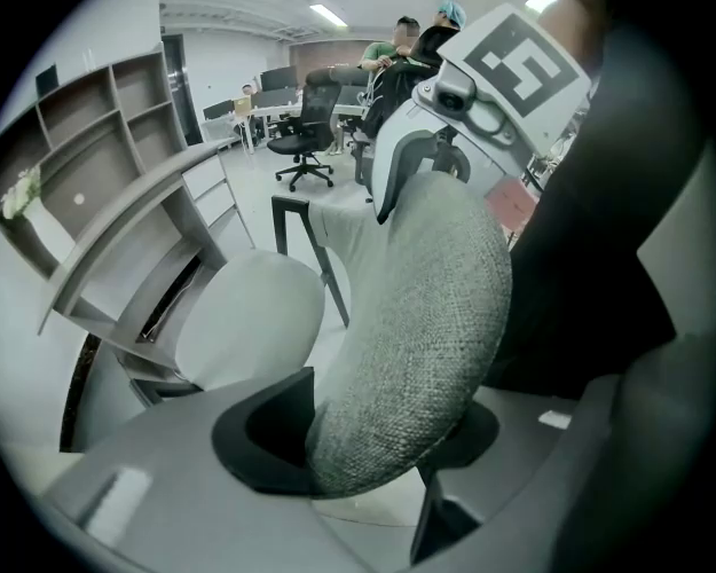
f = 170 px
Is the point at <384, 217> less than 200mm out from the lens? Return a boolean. True
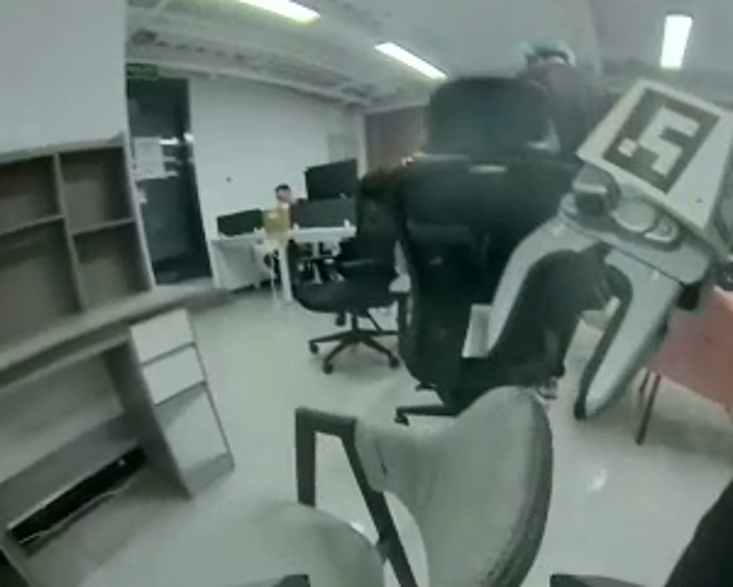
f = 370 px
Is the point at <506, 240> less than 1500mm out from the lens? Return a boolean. True
